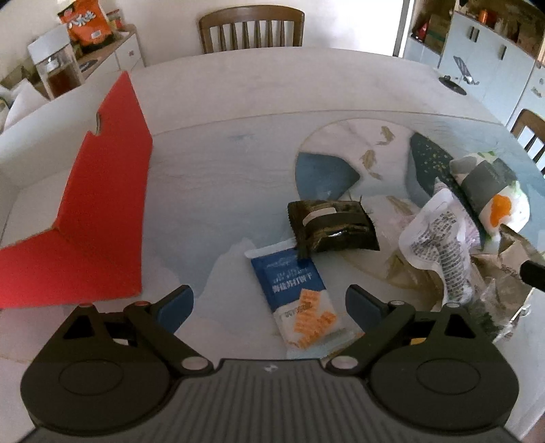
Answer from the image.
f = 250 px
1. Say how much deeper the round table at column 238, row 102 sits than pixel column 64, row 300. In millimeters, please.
166 mm
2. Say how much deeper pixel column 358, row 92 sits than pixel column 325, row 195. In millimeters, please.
123 mm
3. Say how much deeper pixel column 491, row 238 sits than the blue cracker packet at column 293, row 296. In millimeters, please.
43 mm
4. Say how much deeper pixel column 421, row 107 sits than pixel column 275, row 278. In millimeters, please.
169 mm
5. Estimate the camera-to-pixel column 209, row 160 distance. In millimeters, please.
256 mm
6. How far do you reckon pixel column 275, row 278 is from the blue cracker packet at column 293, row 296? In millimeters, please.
18 mm
